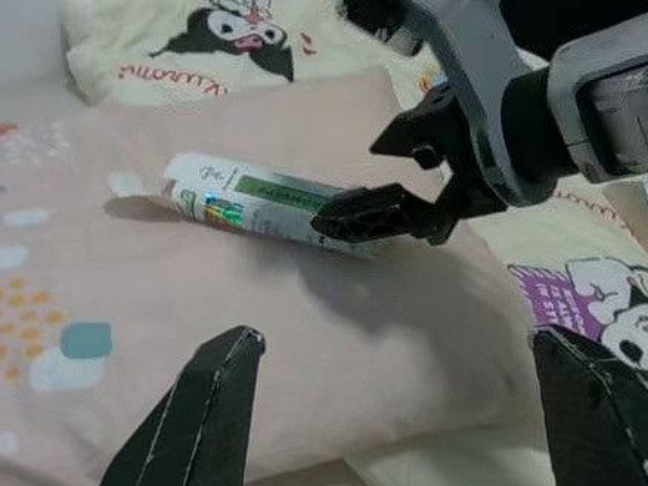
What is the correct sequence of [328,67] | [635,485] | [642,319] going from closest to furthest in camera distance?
[635,485]
[642,319]
[328,67]

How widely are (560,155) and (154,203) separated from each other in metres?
0.245

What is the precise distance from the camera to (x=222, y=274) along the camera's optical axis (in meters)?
0.350

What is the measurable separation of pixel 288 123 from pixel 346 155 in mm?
60

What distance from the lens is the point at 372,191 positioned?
1.043 ft

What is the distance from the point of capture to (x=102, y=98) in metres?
0.757

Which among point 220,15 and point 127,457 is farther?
point 220,15

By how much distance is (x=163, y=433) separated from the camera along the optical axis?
7.6cm

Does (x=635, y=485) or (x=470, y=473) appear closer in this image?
(x=635, y=485)

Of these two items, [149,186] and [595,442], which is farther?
[149,186]

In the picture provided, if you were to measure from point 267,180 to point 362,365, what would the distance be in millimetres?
129

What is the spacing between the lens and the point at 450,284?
1.201 ft

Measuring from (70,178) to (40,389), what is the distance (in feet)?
0.513

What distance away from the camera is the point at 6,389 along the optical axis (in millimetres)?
301

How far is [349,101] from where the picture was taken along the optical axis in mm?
521

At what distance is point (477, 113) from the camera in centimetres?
26.1

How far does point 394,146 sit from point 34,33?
0.717 m

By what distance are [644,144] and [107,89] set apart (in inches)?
26.33

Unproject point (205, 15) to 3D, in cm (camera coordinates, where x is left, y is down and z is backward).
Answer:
(17.2, -33.2, -91.2)

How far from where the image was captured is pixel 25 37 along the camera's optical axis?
33.00 inches

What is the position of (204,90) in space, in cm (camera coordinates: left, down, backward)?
(14.9, -18.9, -77.5)

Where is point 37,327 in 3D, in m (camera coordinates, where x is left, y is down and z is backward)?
(0.150, 0.044, -0.319)

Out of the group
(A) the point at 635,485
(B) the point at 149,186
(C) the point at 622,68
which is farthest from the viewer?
(B) the point at 149,186
